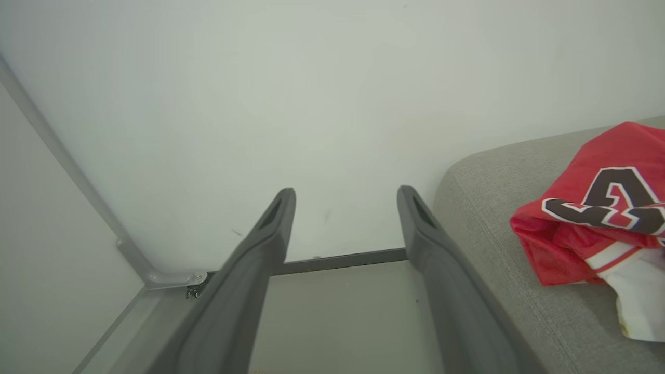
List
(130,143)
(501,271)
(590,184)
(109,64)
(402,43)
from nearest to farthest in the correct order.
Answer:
(590,184)
(501,271)
(402,43)
(109,64)
(130,143)

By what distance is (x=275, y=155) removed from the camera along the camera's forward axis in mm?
581

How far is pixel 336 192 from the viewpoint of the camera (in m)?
0.619

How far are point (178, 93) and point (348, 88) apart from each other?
350 mm

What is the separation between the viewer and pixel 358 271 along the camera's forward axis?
72.6 centimetres

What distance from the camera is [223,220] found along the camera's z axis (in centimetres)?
69.6

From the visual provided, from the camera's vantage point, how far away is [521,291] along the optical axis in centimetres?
25.1

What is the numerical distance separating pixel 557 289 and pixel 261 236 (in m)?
0.281

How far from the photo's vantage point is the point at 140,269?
74.7cm

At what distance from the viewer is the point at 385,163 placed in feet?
1.859

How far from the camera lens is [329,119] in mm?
526

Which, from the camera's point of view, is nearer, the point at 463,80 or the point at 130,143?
the point at 463,80

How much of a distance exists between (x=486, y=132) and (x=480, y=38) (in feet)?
0.568

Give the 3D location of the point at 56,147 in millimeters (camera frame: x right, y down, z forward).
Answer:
(-681, -91, 605)

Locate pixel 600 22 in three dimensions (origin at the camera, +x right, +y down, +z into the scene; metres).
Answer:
(0.436, -0.263, 0.390)

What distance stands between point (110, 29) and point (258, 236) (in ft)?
2.103

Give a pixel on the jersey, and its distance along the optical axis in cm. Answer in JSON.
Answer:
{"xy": [598, 217], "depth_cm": 18.1}

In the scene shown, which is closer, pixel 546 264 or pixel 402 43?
pixel 546 264
